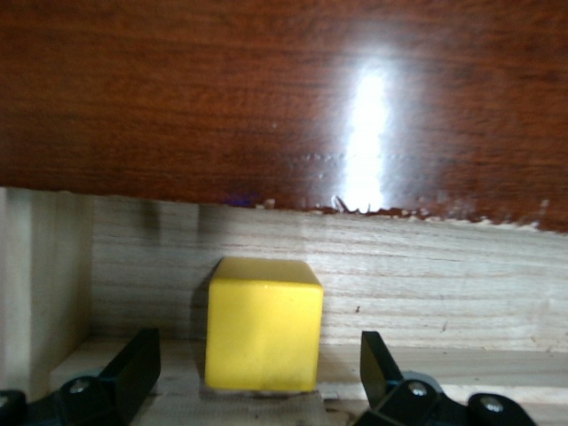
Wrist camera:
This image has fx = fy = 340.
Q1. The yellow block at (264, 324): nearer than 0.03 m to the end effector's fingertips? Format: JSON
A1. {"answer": true}

